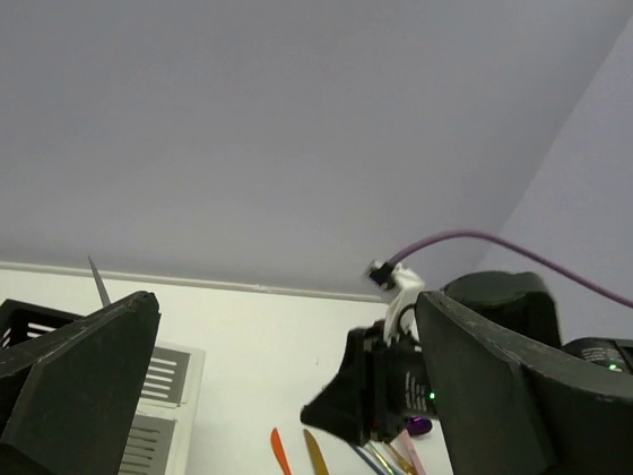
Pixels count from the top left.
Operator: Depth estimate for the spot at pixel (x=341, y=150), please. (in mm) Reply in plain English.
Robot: 815 millimetres or so.
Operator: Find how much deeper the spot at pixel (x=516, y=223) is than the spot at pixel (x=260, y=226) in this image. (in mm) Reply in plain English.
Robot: 203 millimetres, approximately.
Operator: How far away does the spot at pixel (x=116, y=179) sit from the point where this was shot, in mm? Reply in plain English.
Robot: Roughly 701 millimetres from the viewpoint.
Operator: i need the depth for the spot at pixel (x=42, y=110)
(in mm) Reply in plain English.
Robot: It's roughly 611 millimetres from the lens.
